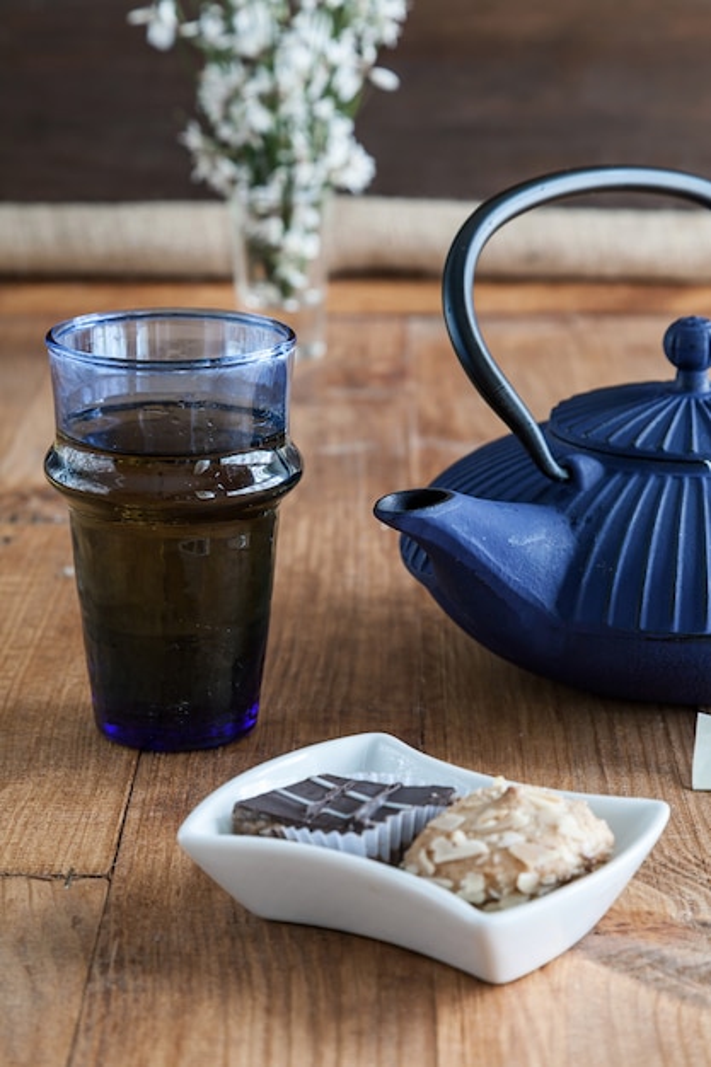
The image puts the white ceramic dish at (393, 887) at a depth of 60.0 cm.
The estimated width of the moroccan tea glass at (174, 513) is 5.9 cm.
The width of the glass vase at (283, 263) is 4.8 cm.
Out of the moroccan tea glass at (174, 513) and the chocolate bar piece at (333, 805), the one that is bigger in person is the moroccan tea glass.
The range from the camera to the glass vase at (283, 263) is 125.3 cm.
